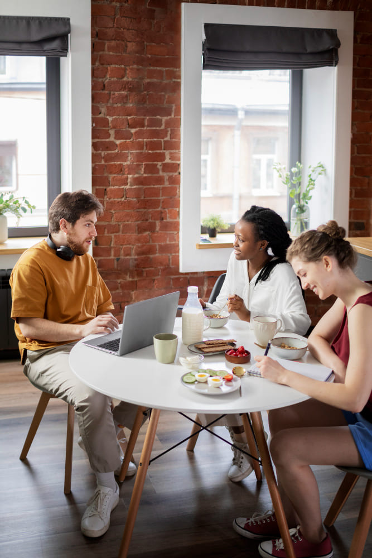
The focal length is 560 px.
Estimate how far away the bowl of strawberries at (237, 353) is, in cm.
190.2
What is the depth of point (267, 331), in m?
2.004
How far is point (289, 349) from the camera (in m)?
1.938
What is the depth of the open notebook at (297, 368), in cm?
182.5
